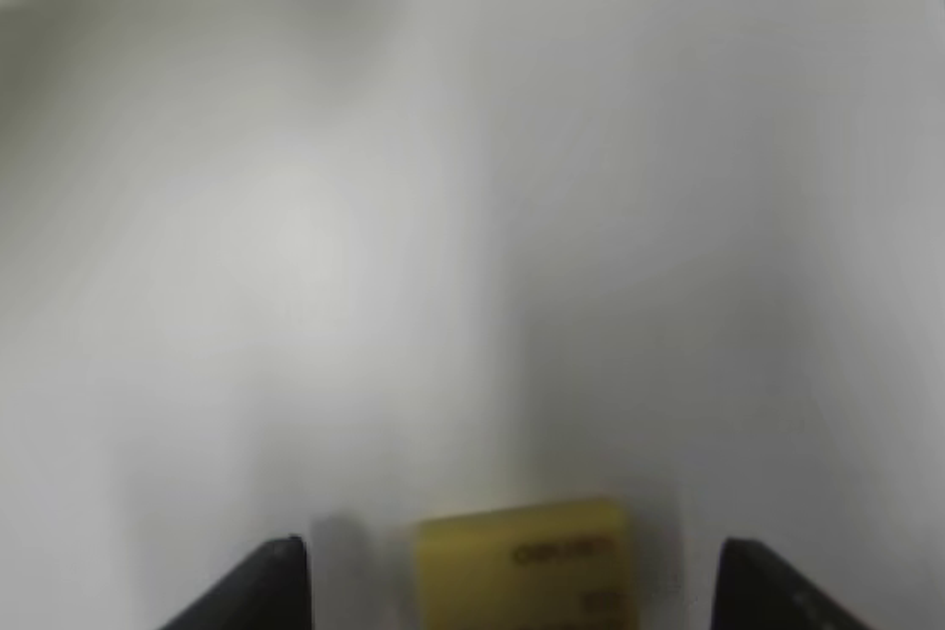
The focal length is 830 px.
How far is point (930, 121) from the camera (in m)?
0.124
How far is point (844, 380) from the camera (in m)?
0.129
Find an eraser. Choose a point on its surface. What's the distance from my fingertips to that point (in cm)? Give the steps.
Where the fingertips would meet: pixel (505, 593), depth ≈ 12.0 cm
Eraser: pixel (529, 581), depth ≈ 12.3 cm
Ahead = object depth − fingertip depth = 12.3 − 12.0 = 0.3 cm
Right of the fingertips ≈ 0.3 cm
Down from the fingertips ≈ -0.1 cm
Distance = √(ahead² + right² + down²) = √(0.3² + 0.3² + (-0.1)²) = 0.4 cm
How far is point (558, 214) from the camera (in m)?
0.126
